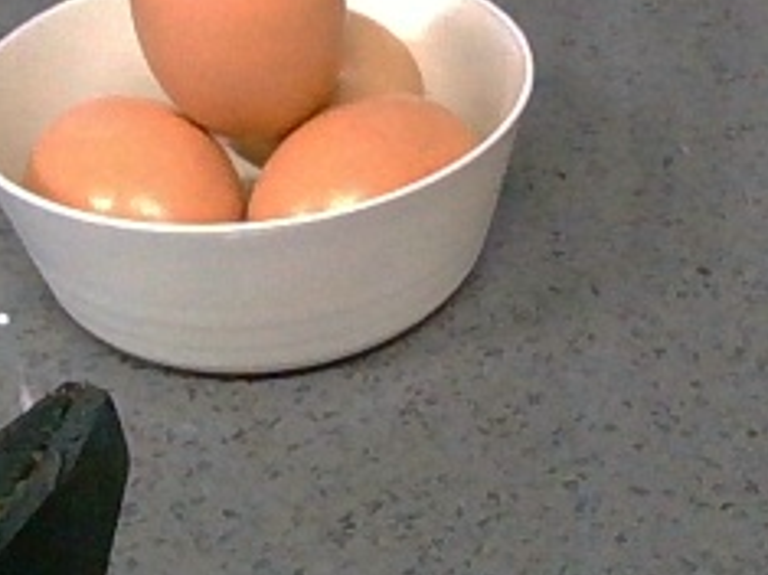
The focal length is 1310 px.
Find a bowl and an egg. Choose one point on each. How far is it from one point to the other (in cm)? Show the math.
Bowl: at (312, 289), depth ≈ 24.1 cm
Egg: at (125, 158), depth ≈ 25.4 cm
Offset in the image plane ≈ 4.5 cm
Depth offset = 25.4 - 24.1 = 1.3 cm
Straight-line distance = sqrt(offset in the image plane^2 + depth offset^2) = sqrt(4.5^2 + 1.3^2) = 4.7 cm
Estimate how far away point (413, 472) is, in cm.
24.1
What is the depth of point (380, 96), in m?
0.279
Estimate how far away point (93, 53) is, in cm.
30.2
